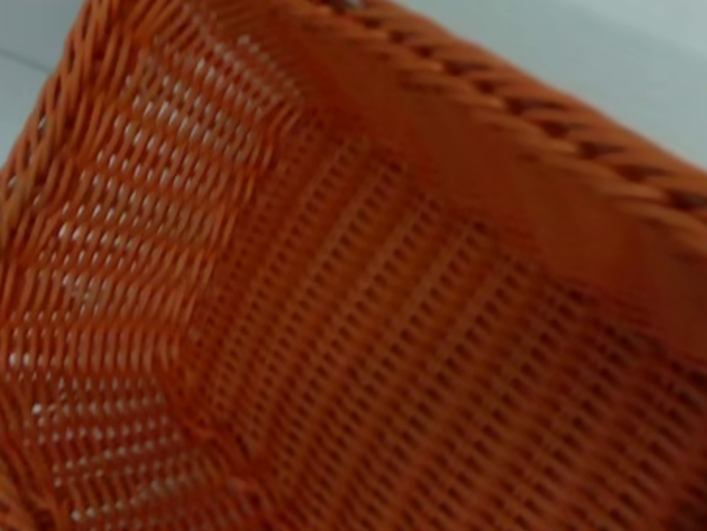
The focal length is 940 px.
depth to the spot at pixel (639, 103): 11.9 inches
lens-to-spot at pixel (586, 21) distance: 12.6 inches
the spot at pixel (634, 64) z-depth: 12.0 inches
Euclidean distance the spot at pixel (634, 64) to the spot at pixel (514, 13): 2.1 inches
